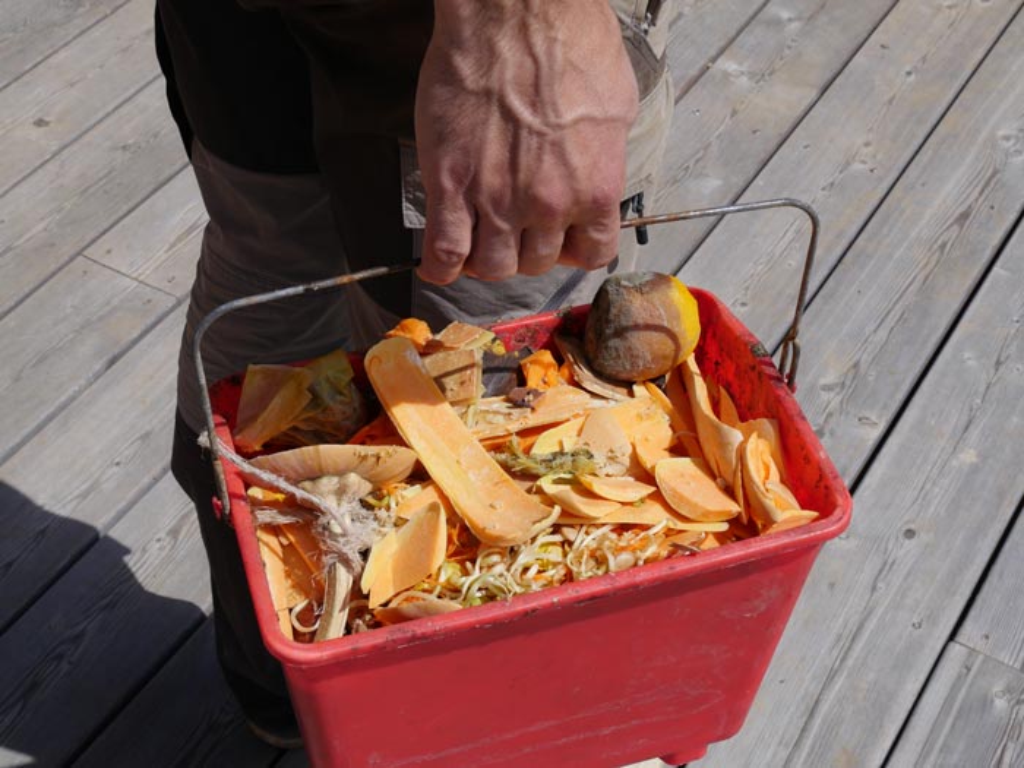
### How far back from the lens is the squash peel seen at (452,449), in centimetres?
83.9

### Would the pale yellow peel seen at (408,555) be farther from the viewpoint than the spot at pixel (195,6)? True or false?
False.

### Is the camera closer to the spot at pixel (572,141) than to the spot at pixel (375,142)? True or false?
True.

